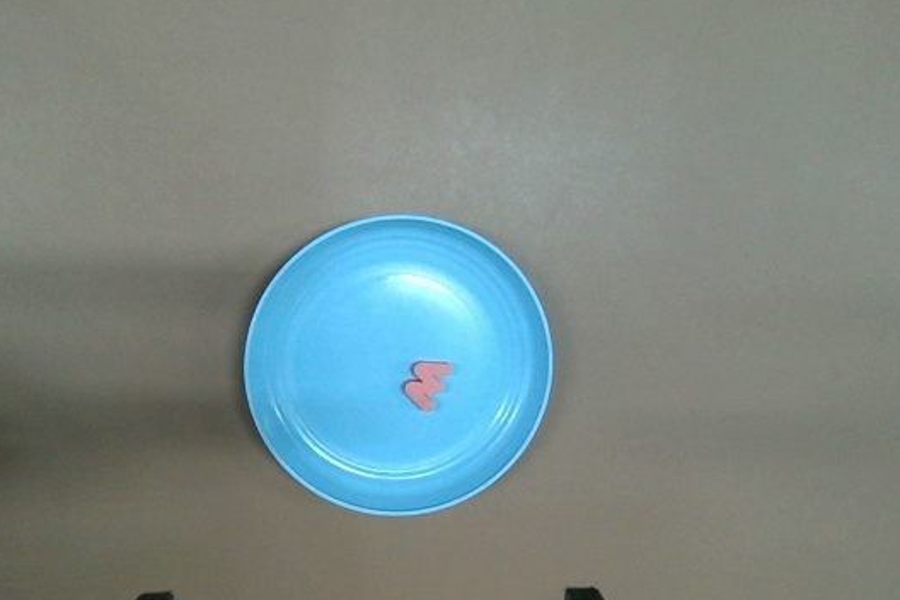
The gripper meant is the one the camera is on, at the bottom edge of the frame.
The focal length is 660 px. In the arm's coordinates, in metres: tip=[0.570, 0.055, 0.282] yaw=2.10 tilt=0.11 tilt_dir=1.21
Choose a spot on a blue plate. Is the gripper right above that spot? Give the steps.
Blue plate: at (399, 346)
Going straight down, the gripper lands at: (366, 367)
Offset right in the picture ≈ 0.023 m
Offset up in the picture ≈ 0.013 m
Picture right, in the arm's axes = (cos(yaw), sin(yaw)) = (cos(2.10), sin(2.10)) = (-0.505, 0.863)
Picture up, in the arm's axes = (-sin(yaw), cos(yaw)) = (-0.863, -0.505)
Move = offset right × picture right + offset up × picture up = 0.023 × (-0.505, 0.863) + 0.013 × (-0.863, -0.505) = (-0.023, 0.013) m
Target = tip + move = (0.570, 0.055) + (-0.023, 0.013) = (0.547, 0.068) m
Distance to move = √((-0.023)² + 0.013²) = 0.026 m
Lined up (within 0.02 m)? 0.026 ≥ 0.02, so no
